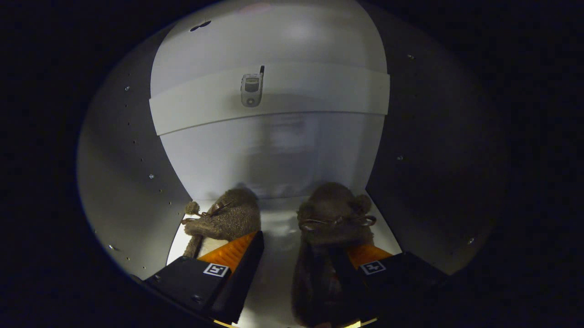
Query: The small flip phone seen at x=251, y=88 is how far from the camera? Use a full sentence.
Result: The depth of the small flip phone seen at x=251, y=88 is 14.2 cm.
Query: Checking: how far is the shelf seen at x=319, y=98 from my camera right now? Use a full sentence.
Result: Seen from the camera, the shelf seen at x=319, y=98 lies at a depth of 15.6 cm.
Query: From where this photo was taken, how far away is pixel x=268, y=95? Use a full sentence.
Result: The z-distance from the camera to pixel x=268, y=95 is 15.0 cm.
